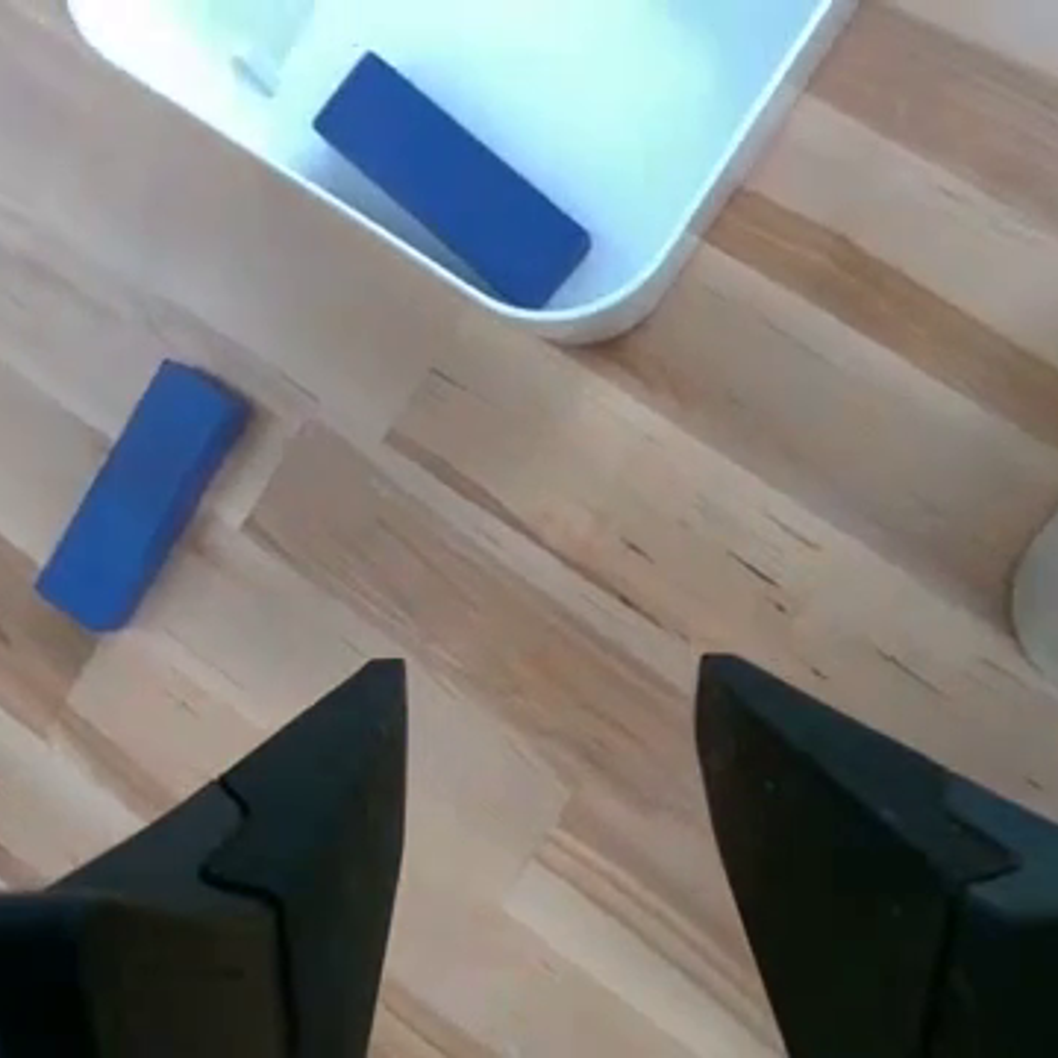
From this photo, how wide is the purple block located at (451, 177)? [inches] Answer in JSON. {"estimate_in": 1}
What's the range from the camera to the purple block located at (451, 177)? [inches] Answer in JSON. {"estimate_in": 9}
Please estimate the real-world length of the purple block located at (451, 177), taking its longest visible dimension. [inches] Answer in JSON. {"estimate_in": 3}
